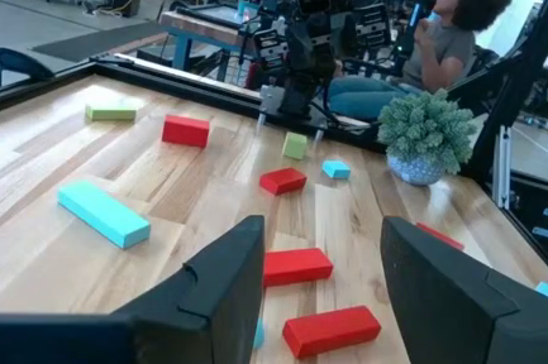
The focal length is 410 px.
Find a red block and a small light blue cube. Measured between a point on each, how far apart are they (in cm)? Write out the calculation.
Red block: at (322, 333), depth ≈ 29.8 cm
Small light blue cube: at (336, 168), depth ≈ 59.4 cm
Offset in the image plane ≈ 12.5 cm
Depth offset = 59.4 − 29.8 = 29.6 cm
Total distance = √(offset in the image plane² + depth offset²) = √(12.5² + 29.6²) = 32.1 cm
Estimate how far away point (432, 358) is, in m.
0.079
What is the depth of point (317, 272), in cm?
37.1
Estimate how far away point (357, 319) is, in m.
0.321
